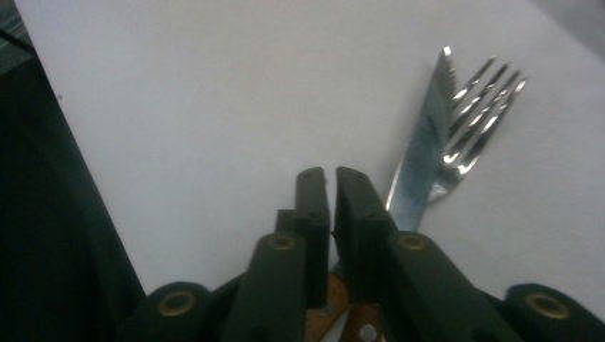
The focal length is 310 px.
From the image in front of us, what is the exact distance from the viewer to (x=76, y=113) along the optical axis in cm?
16.2

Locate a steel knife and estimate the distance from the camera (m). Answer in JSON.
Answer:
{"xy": [424, 153], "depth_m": 0.128}

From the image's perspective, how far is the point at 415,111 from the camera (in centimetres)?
13.8

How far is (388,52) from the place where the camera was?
147mm

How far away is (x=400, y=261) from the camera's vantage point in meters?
0.061

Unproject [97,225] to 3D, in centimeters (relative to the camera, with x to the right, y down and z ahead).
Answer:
(-10.4, 2.7, 15.7)

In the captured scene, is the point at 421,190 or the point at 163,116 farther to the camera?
the point at 163,116

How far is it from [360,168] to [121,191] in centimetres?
11.3

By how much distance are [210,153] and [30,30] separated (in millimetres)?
141

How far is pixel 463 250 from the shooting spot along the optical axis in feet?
0.403

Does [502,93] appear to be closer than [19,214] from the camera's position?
Yes

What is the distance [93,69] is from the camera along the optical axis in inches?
6.60

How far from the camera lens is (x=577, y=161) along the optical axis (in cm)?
12.4

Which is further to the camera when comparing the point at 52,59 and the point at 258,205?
the point at 52,59

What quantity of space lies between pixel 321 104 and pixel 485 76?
0.074m

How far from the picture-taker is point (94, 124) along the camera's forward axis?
0.159m

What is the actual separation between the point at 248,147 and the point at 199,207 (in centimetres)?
3.6

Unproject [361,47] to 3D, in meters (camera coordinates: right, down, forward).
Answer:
(0.029, -0.060, 0.149)
